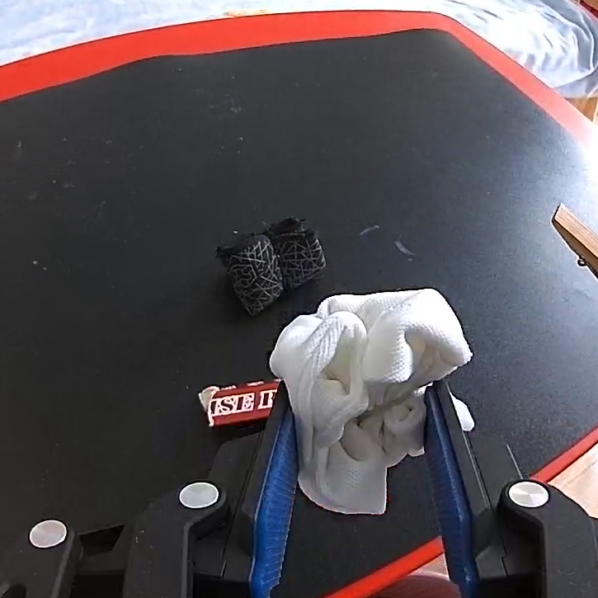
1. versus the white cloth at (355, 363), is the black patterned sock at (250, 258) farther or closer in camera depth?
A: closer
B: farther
B
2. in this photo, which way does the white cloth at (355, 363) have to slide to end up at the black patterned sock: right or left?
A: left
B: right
A
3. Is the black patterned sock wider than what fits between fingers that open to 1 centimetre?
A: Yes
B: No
A
